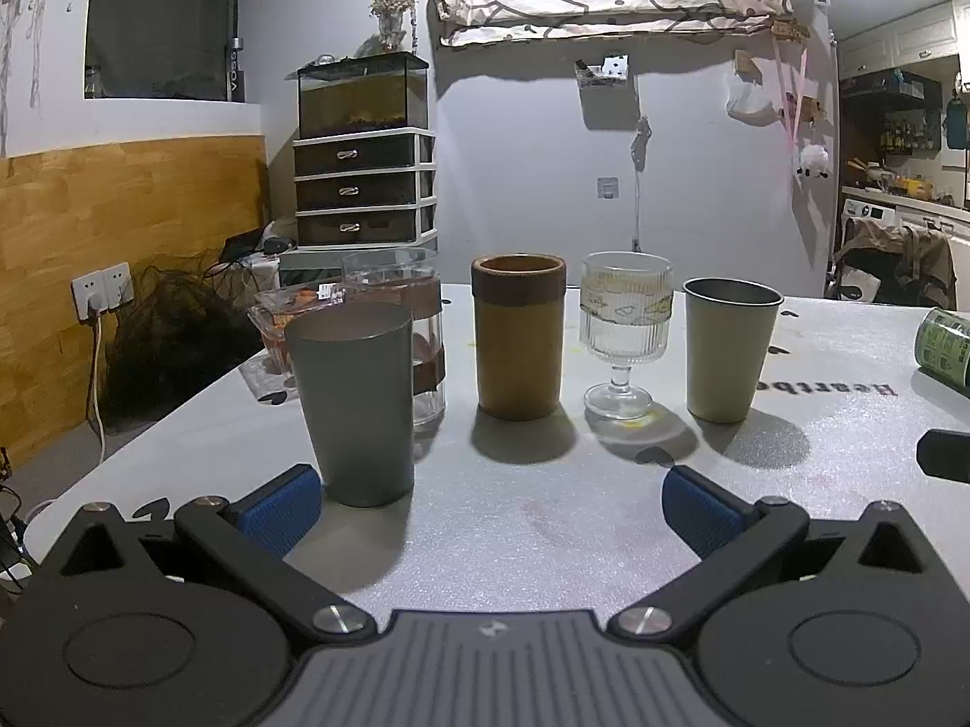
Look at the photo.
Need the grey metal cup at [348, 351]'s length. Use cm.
About 12.3 cm
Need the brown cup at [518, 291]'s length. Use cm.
About 13.2 cm
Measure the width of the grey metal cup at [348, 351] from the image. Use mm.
About 64 mm
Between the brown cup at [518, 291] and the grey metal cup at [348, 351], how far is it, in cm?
About 14.6 cm
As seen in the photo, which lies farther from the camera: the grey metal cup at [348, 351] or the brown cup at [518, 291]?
The brown cup
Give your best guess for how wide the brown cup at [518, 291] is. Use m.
About 0.066 m
